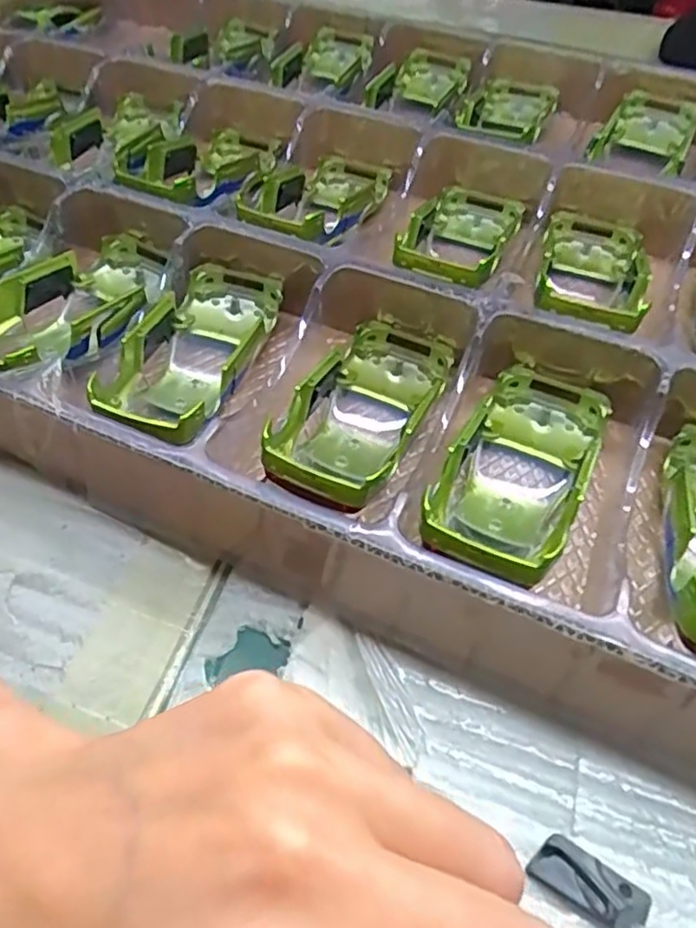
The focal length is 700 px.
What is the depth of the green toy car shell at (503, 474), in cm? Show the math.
Edge pixels: (552, 377), (475, 567)
True size ~ 8.8 cm
Apparent size = sqrt((552 - 475)**2 + (567 - 377)**2) = 205 px
Distance = focal length * true size / apparent size = 700 * 8.8 / 205 = 30.0 cm
